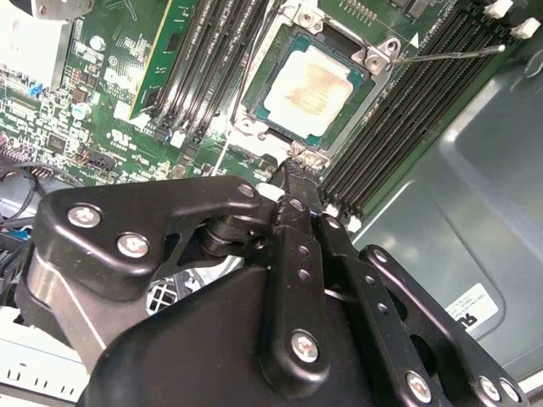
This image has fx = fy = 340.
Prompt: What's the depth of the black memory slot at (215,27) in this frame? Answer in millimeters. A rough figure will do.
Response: 186 mm or so.

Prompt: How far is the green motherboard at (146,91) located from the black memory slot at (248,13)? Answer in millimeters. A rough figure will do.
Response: Around 70 mm.

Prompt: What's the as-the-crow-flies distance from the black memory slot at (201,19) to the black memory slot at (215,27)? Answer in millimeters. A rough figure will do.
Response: I get 9 mm.

